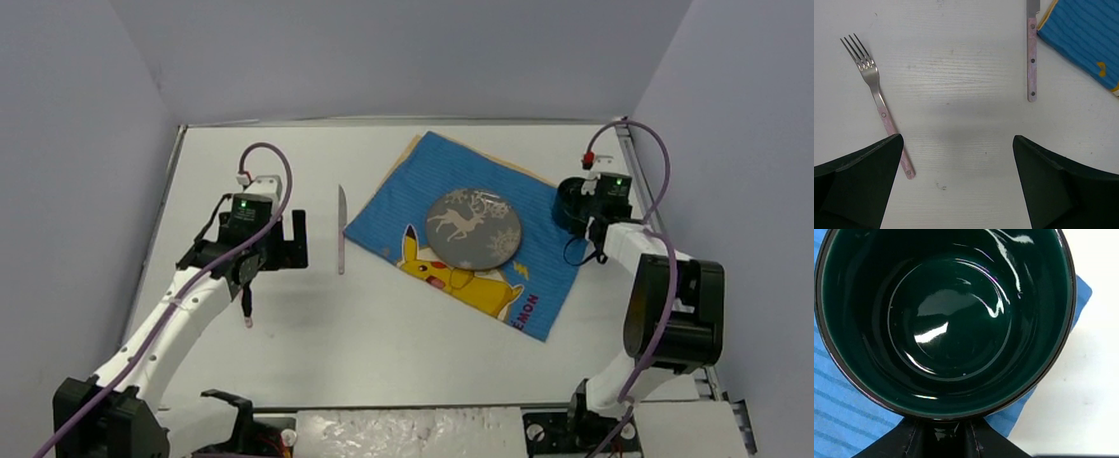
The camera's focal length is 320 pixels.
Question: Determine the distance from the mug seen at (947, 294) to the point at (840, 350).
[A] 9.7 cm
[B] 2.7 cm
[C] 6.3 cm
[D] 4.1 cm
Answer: [C]

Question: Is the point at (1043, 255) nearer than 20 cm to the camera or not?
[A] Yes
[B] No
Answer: [A]

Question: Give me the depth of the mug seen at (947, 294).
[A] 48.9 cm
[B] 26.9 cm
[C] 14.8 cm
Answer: [C]

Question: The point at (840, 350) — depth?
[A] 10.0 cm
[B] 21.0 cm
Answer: [A]

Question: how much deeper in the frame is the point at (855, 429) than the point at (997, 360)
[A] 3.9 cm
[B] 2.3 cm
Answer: [A]

